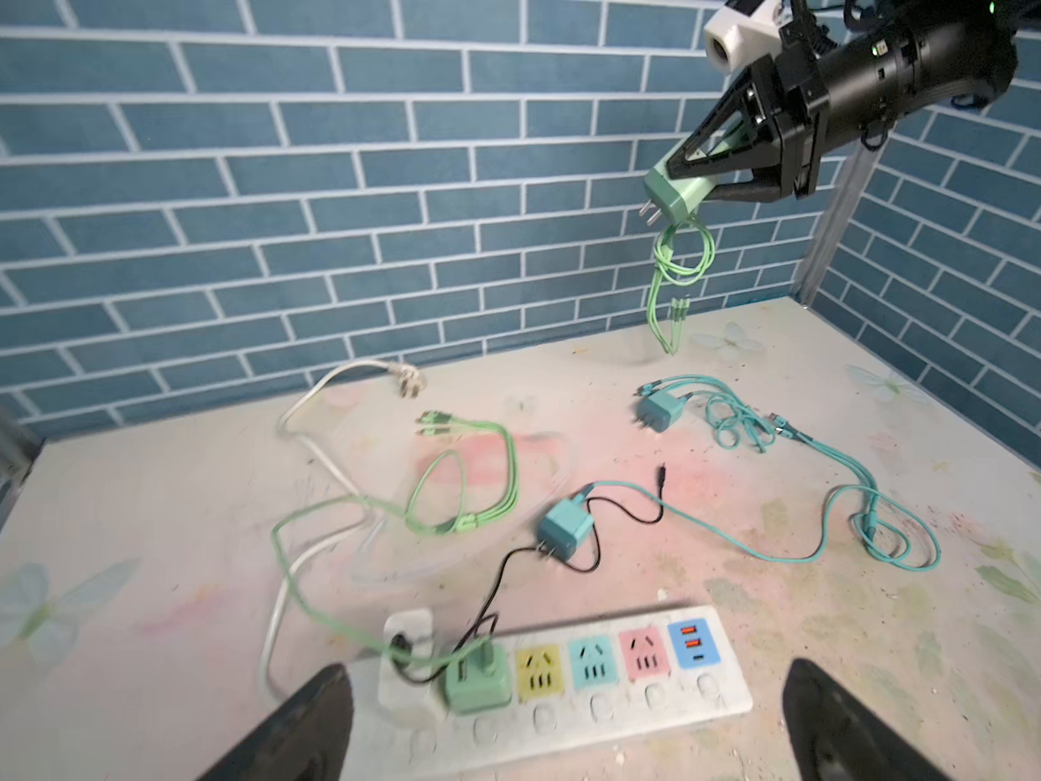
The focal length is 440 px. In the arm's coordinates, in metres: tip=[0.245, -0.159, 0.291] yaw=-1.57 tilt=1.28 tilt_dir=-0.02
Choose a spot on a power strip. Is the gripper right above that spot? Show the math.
Power strip: at (630, 676)
Where the gripper would land: below the picture
Gap right in the picture ≈ 0.075 m
Gap up in the picture ≈ 0.090 m
Picture right, in the arm's axes = (cos(yaw), sin(yaw)) = (cos(-1.57), sin(-1.57)) = (0.001, -1.000)
Picture up, in the arm's axes = (-sin(yaw), cos(yaw)) = (1.000, 0.001)
Move = gap right × picture right + gap up × picture up = 0.075 × (0.001, -1.000) + 0.090 × (1.000, 0.001) = (0.090, -0.075) m
New position = tip + move = (0.245, -0.159) + (0.090, -0.075) = (0.335, -0.234) m
Length of the move = √(0.090² + (-0.075)²) = 0.117 m
Lined up (within 0.02 m)? 0.117 ≥ 0.02, so no
